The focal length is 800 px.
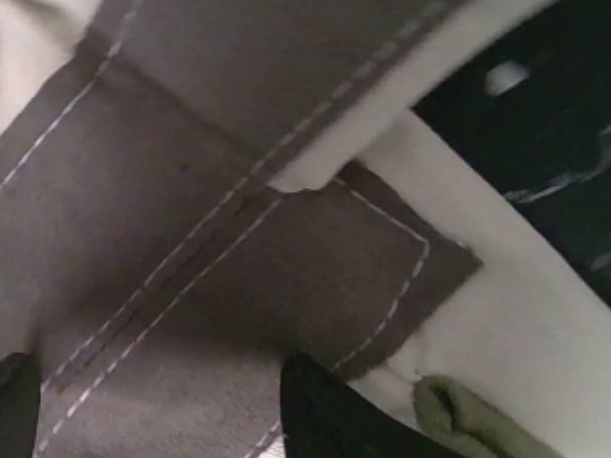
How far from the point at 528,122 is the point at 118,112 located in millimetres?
66

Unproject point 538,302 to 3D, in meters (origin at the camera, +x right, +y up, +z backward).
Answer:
(0.039, -0.013, -0.144)

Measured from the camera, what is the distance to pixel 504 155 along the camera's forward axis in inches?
5.44

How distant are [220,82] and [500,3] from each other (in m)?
0.042

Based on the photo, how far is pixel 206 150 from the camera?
0.130 meters

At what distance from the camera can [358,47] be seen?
121 mm

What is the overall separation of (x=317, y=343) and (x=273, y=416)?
0.059 feet

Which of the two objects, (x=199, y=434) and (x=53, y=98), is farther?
(x=199, y=434)

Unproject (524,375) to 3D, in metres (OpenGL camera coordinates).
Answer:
(0.038, -0.026, -0.147)

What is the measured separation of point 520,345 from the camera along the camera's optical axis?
14.6 centimetres

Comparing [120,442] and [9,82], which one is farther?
[120,442]

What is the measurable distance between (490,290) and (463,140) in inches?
1.04

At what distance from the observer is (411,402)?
149mm

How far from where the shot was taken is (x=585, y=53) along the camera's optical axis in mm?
133

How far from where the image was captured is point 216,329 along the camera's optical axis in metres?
0.143

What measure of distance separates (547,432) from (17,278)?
100 millimetres

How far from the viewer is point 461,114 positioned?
5.38 inches

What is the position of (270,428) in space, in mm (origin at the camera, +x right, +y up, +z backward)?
(-7, -38, -151)

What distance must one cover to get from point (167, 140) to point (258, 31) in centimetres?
2.3

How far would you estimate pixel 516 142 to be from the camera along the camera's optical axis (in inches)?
5.41

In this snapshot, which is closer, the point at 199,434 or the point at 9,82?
the point at 9,82
